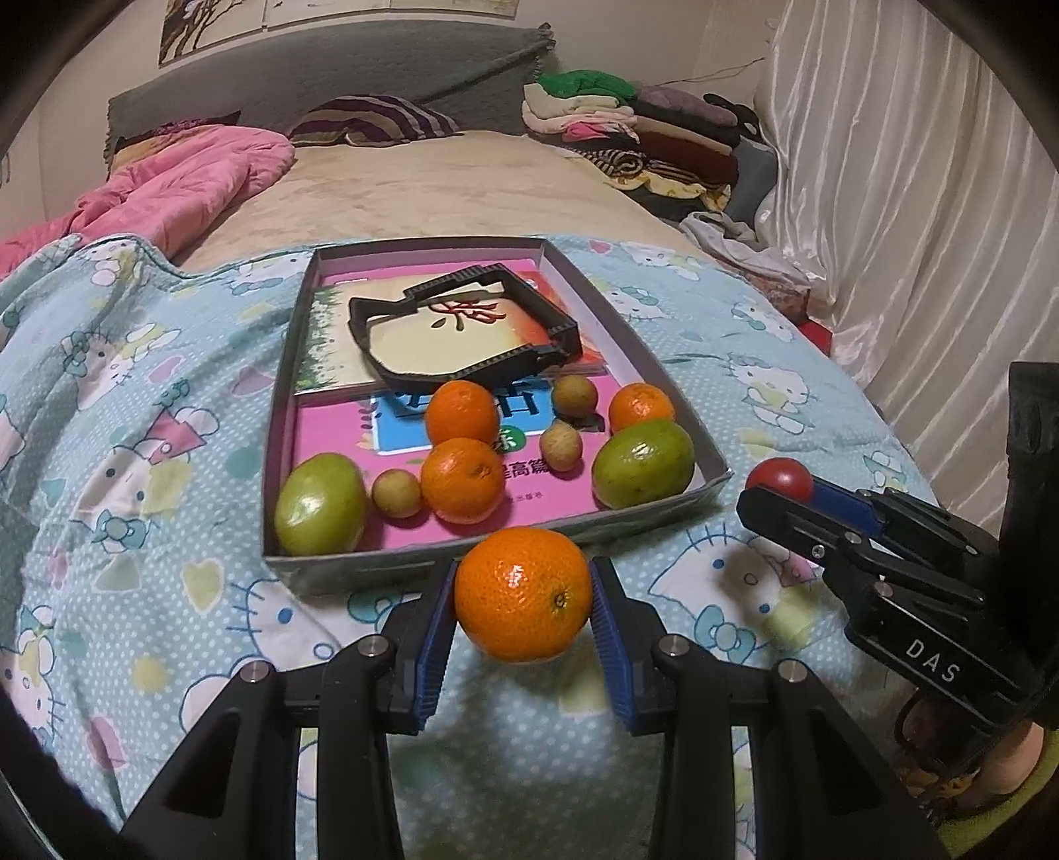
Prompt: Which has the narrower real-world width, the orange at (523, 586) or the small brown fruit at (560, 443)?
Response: The small brown fruit.

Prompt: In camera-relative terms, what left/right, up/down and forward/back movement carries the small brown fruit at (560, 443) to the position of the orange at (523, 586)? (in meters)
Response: Left by 0.018 metres, down by 0.040 metres and back by 0.108 metres.

